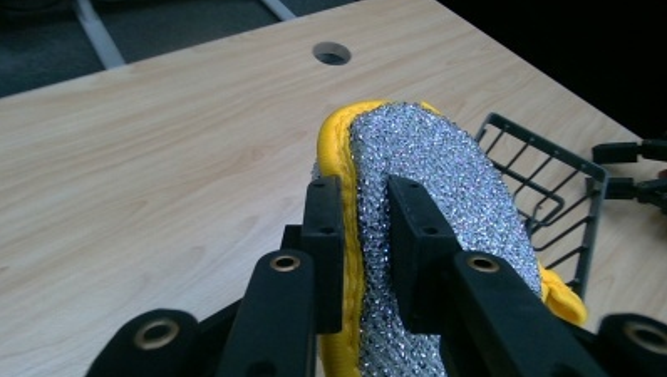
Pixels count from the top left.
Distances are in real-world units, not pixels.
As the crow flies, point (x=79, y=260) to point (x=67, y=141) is 12 centimetres.
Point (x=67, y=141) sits 32 centimetres from the camera.
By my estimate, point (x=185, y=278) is 27 centimetres from the camera.
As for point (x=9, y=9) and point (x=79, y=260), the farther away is point (x=9, y=9).
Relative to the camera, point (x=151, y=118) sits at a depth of 35 centimetres.
